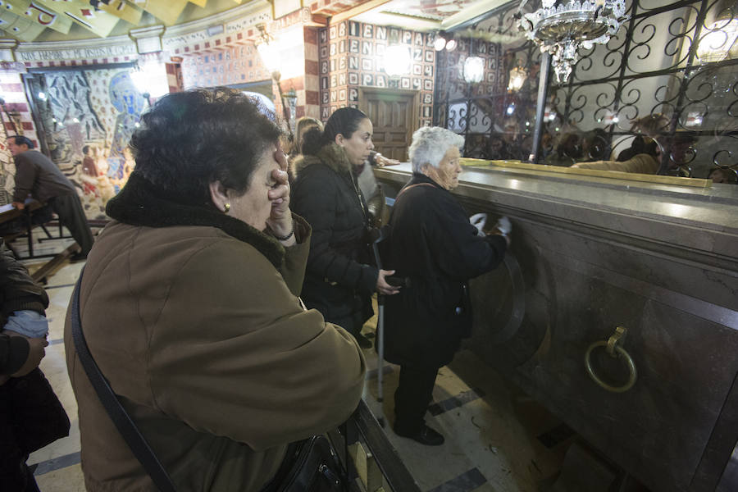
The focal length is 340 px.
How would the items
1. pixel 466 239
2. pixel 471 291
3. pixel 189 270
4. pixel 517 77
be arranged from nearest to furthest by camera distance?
pixel 189 270 < pixel 466 239 < pixel 471 291 < pixel 517 77

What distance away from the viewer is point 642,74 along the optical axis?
123 inches

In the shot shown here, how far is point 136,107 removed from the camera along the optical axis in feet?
27.4

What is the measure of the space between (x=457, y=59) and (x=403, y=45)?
1139 mm

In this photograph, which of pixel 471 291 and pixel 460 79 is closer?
pixel 471 291

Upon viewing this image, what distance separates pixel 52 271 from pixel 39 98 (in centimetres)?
612

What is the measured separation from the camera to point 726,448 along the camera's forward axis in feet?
4.12

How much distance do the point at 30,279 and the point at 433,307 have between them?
2.14 metres

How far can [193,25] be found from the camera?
716 cm

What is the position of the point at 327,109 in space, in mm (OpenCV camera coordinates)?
(-760, -2507, 6164)

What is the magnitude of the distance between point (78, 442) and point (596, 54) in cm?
922

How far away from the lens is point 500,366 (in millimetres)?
2457

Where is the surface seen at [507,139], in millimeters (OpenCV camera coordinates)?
(2386, -1833, 5797)

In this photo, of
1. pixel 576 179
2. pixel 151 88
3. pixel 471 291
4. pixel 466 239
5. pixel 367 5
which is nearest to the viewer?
pixel 466 239

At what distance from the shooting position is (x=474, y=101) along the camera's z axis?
5.98 m

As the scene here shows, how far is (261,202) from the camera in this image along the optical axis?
3.03 ft

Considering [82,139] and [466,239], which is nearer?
[466,239]

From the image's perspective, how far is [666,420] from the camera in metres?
1.43

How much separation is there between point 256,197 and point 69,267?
6.91 metres

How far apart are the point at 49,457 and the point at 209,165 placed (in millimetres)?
2838

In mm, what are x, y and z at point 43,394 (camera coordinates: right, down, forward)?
(-1542, 706, 1593)

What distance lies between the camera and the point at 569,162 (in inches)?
177

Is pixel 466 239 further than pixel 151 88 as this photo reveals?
No
